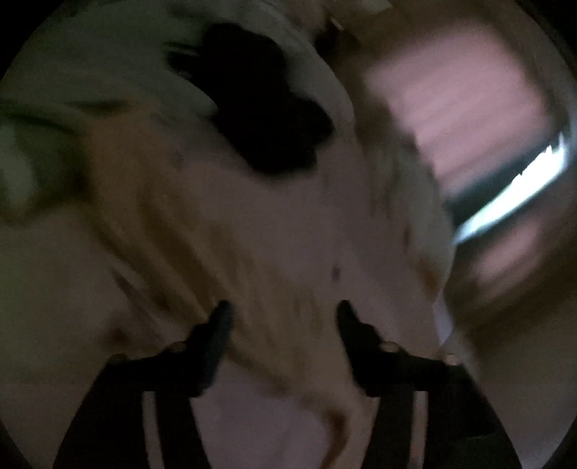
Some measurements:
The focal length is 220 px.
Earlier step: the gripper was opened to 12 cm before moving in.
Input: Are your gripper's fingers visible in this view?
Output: Yes, two dark gripper fingers are visible at the bottom.
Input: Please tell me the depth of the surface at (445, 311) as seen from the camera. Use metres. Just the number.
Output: 1.070
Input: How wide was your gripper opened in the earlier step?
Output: It was opened to 12 cm.
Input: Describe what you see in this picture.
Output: In a dim, blurry view, two dark gripper fingers reach up from the bottom toward rumpled, fabric-like surfaces in muted pinkish, tan and grey tones, with a black item near the top and a bright patch at the right.
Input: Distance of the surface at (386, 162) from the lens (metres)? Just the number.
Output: 0.617
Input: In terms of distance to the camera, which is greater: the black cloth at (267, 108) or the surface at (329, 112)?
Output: surface at (329, 112)
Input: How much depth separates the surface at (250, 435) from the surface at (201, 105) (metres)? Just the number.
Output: 0.099
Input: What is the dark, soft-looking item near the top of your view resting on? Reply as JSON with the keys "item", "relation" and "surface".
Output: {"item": "black soft-looking item", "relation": "on", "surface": "rumpled fabric-like surface"}
